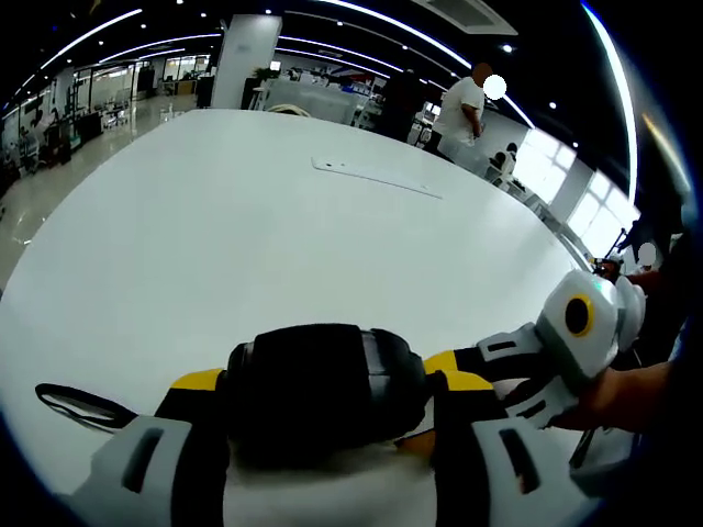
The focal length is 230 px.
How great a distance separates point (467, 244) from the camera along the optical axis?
35.5cm

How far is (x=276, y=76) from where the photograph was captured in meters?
2.241

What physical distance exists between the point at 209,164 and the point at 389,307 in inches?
13.44

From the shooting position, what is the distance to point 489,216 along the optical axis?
550 millimetres

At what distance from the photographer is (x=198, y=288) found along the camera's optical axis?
0.508ft

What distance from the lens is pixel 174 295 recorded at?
0.142 meters

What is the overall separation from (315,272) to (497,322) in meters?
0.226

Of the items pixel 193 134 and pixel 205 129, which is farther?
pixel 205 129

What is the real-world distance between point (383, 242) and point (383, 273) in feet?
0.186

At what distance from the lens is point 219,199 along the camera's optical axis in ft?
0.789

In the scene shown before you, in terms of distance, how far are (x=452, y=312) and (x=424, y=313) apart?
0.128ft

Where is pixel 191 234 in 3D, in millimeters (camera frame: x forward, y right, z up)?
(190, -147, 33)

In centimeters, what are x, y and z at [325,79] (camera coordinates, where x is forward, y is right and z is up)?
(398.1, -37.0, 432.5)

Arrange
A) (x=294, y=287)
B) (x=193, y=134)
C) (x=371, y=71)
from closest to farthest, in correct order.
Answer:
(x=294, y=287) → (x=193, y=134) → (x=371, y=71)

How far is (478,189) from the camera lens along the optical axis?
0.797m

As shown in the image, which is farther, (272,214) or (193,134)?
(193,134)

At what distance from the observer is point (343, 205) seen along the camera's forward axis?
1.012ft

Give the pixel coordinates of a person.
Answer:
[461, 104]
